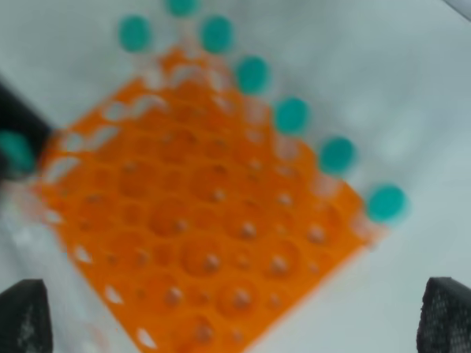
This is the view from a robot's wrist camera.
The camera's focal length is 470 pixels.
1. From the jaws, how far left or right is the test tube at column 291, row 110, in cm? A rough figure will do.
5 to the right
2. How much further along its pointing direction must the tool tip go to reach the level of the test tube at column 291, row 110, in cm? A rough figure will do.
26
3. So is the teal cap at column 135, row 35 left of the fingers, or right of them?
left
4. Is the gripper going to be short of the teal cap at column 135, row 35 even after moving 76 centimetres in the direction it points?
No.
